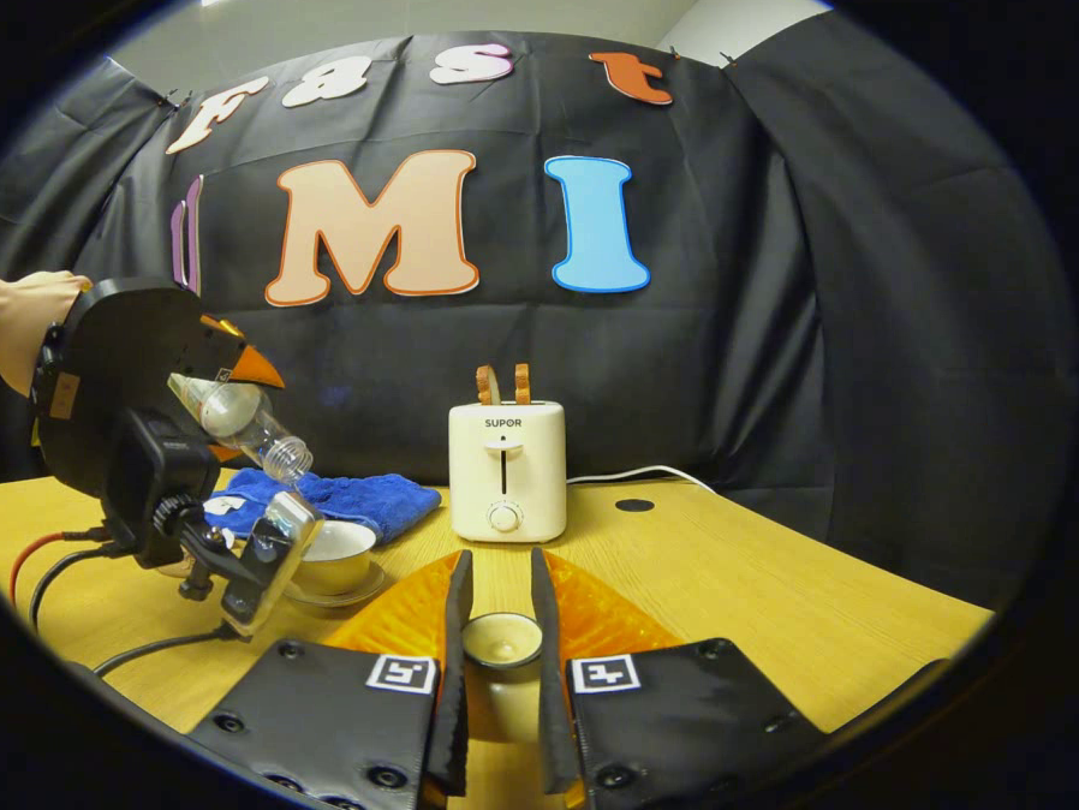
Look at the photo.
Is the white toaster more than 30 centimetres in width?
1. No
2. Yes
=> 1
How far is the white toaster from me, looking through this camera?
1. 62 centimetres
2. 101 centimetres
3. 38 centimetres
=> 3
